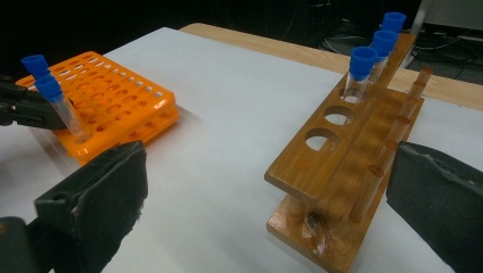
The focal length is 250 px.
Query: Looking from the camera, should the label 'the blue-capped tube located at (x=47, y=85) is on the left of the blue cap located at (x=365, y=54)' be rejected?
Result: no
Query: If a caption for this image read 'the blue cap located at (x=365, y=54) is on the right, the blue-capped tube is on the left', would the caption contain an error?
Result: no
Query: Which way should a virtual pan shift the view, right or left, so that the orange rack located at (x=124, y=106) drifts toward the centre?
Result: left
